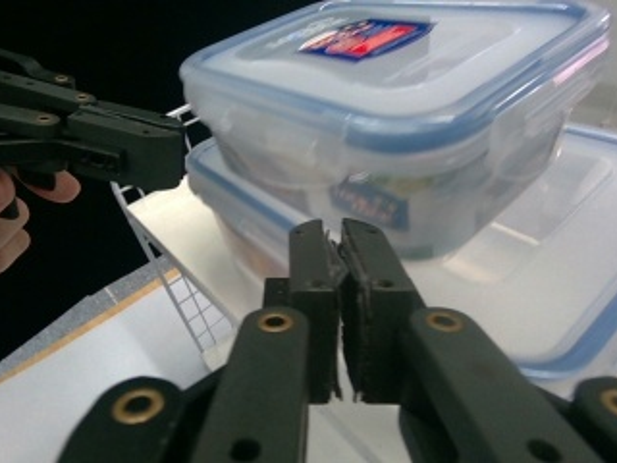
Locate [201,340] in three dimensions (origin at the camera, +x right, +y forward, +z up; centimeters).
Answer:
(-11.9, 46.3, -12.1)

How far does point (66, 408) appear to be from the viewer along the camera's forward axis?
42.6cm

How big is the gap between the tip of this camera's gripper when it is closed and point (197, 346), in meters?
0.374

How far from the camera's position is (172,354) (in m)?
0.455

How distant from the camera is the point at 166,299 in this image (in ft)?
1.709

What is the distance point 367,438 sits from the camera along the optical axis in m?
0.157

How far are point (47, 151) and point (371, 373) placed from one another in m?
0.131

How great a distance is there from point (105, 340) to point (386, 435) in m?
0.431

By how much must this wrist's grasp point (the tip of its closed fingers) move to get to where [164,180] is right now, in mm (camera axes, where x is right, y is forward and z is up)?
(-59, 41, 25)

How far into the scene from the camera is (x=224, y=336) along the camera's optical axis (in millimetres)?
445

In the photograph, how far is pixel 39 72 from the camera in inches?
6.97

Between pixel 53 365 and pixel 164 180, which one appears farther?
pixel 53 365

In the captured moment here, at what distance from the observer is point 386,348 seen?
79mm

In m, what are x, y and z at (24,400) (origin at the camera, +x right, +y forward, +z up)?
(-0.307, 0.441, -0.182)

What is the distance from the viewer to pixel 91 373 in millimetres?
454

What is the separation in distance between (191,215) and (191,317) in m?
0.238

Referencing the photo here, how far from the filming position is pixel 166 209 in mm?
304

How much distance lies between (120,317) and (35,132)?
422 millimetres

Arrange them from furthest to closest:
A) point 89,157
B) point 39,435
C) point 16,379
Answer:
point 16,379, point 39,435, point 89,157

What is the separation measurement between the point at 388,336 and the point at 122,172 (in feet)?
0.382

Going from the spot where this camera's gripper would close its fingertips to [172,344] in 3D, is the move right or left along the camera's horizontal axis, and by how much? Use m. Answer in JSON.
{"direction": "left", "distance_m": 0.158}

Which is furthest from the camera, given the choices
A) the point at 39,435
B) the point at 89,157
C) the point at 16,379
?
the point at 16,379

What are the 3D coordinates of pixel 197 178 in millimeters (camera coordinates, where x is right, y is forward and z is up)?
(-57, 215, 27)

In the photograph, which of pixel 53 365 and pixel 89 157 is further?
pixel 53 365

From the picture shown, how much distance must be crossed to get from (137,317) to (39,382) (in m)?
0.122

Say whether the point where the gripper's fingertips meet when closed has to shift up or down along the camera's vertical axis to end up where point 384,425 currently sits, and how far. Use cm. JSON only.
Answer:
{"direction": "down", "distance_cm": 6.7}

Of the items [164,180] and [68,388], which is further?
[68,388]
